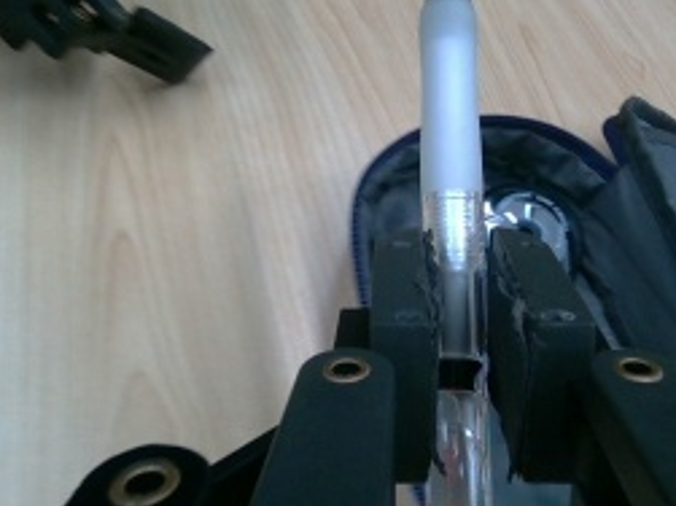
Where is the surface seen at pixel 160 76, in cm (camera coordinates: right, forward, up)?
(-7.7, 26.9, 7.8)

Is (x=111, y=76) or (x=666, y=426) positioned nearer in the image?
(x=666, y=426)

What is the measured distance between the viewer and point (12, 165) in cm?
25.6

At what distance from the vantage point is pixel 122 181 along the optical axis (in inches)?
10.04

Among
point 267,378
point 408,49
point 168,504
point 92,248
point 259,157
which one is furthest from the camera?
point 408,49

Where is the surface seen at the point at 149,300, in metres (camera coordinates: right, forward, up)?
(-0.069, 0.229, -0.018)

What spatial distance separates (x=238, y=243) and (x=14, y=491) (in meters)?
0.110

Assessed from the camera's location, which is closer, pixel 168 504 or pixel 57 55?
pixel 168 504

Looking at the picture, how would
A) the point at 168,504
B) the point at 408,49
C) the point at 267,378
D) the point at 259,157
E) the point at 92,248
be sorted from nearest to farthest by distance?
the point at 168,504
the point at 267,378
the point at 92,248
the point at 259,157
the point at 408,49

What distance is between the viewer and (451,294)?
9.6 cm

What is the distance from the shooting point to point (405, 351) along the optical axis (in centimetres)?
7.7

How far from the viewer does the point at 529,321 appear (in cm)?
7.5

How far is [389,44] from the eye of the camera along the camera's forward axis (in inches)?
12.16

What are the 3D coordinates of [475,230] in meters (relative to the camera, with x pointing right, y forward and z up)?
(0.024, 0.100, 0.004)

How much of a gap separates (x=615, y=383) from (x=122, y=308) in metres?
0.196

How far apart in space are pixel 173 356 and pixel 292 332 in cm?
4.3

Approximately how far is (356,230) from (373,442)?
0.140 m

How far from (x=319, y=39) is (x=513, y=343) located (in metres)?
0.260

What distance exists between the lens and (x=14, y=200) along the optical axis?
24.8 centimetres

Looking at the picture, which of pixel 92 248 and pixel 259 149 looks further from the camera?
pixel 259 149

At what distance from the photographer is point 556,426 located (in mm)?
75

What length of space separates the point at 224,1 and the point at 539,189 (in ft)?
0.634

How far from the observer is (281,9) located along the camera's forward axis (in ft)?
1.039
